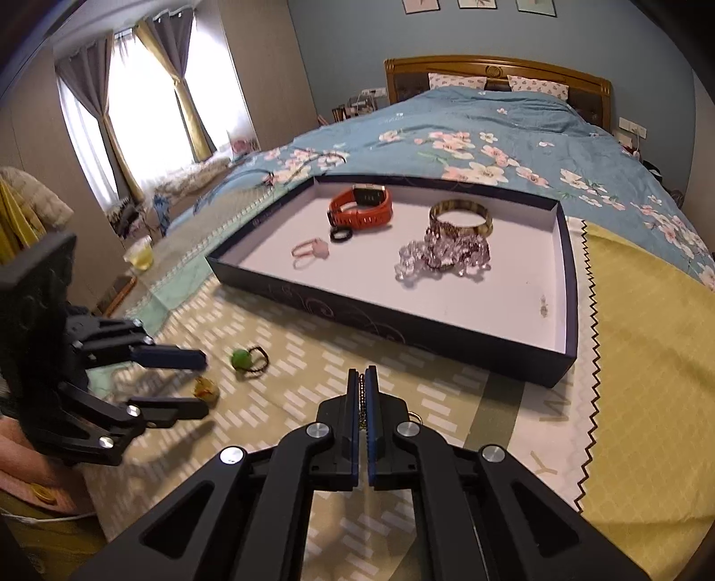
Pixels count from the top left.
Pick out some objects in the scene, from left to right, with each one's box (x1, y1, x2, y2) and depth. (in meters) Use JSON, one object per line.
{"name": "blue floral bedspread", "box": [204, 87, 715, 290], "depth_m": 0.702}
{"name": "shallow black box", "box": [207, 175, 578, 387], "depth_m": 0.124}
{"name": "pink ring", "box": [291, 238, 329, 259], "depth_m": 0.246}
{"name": "orange fitness tracker", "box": [327, 185, 393, 231], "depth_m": 0.280}
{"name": "black ring", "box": [330, 226, 353, 243], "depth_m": 0.263}
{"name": "brown patterned bangle", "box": [429, 199, 493, 239], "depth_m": 0.223}

